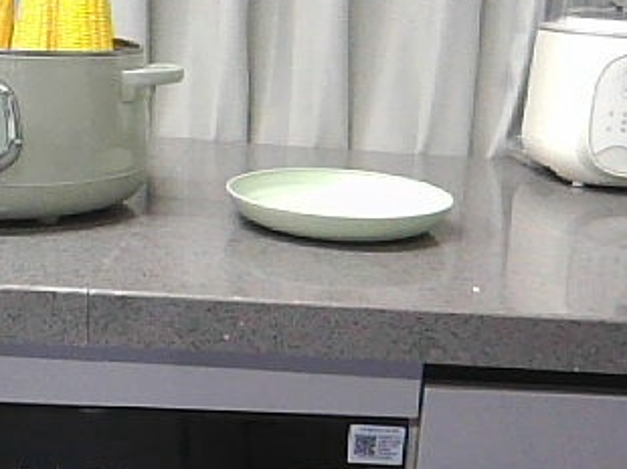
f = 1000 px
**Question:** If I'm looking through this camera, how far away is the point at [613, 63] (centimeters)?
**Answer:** Roughly 104.7 cm.

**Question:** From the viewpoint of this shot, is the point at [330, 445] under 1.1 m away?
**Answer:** Yep

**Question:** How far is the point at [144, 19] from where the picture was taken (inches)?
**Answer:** That's 48.6 in.

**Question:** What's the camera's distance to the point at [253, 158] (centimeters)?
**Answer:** Roughly 117.4 cm from the viewpoint.

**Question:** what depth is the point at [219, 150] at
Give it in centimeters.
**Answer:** It's roughly 120.4 cm from the lens.

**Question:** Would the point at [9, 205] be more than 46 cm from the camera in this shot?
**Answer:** Yep

